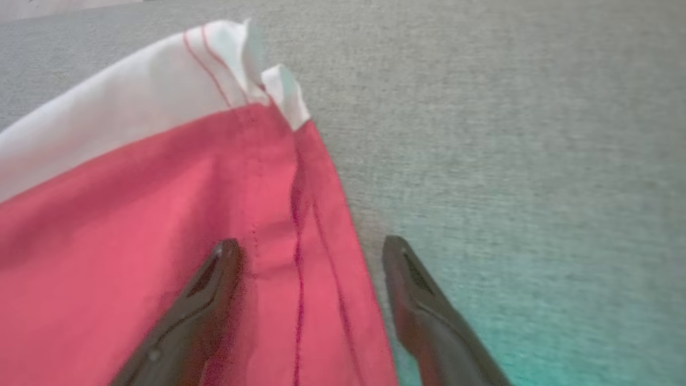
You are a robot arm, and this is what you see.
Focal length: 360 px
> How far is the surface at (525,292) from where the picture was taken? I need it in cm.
Roughly 8.9 cm from the viewpoint.
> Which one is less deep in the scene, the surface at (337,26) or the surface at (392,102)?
The surface at (392,102) is the nearer one.
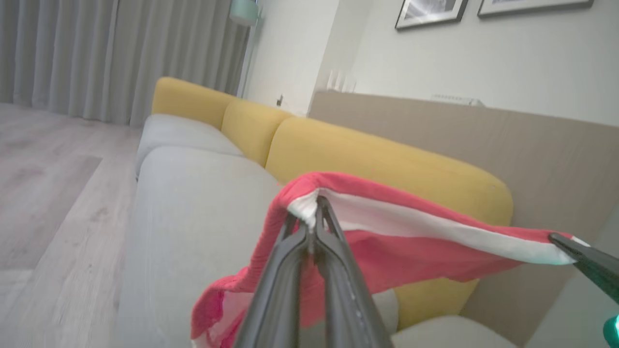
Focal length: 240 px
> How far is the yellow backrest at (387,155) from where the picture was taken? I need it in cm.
Roughly 76.6 cm from the viewpoint.
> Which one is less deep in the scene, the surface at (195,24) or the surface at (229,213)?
The surface at (229,213) is the nearer one.
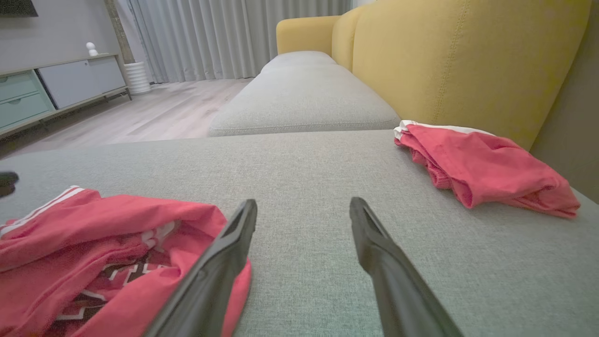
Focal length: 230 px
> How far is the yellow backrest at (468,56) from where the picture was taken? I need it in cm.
Roughly 47.3 cm from the viewpoint.
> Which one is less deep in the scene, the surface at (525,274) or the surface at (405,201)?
The surface at (525,274) is the nearer one.
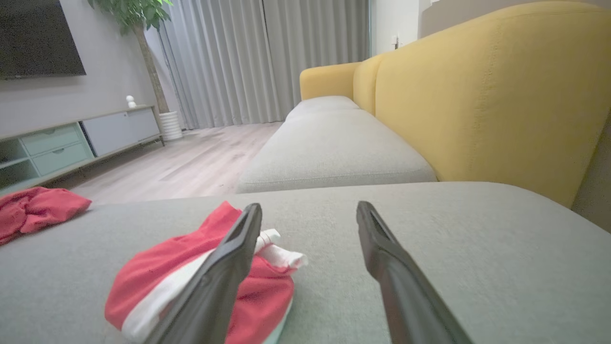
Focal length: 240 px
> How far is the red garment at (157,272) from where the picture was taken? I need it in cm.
Roughly 19.6 cm from the viewpoint.
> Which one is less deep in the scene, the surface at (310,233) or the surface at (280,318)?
The surface at (280,318) is the nearer one.
